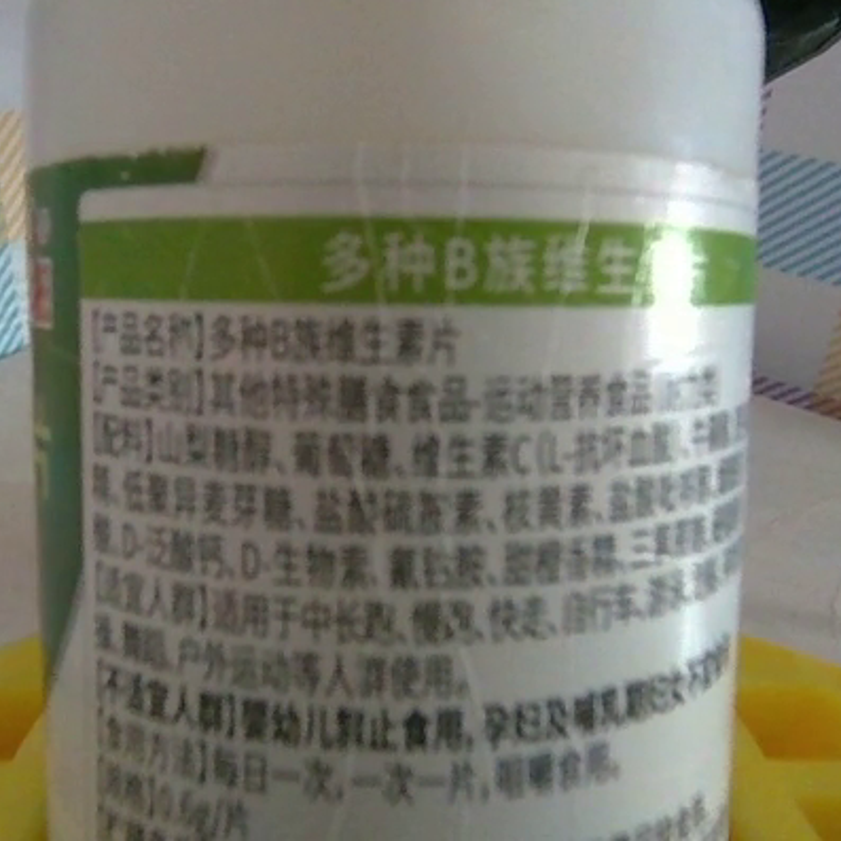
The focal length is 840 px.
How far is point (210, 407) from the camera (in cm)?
4.7
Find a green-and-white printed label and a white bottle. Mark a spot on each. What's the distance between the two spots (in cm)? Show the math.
Green-and-white printed label: at (392, 418), depth ≈ 4.5 cm
White bottle: at (392, 111), depth ≈ 4.5 cm
Offset in the image plane ≈ 1.7 cm
Depth offset = 4.5 − 4.5 = 0.0 cm
Straight-line distance = √(offset in the image plane² + depth offset²) = √(1.7² + 0.0²) = 1.7 cm
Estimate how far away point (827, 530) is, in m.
0.470
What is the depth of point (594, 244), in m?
0.047
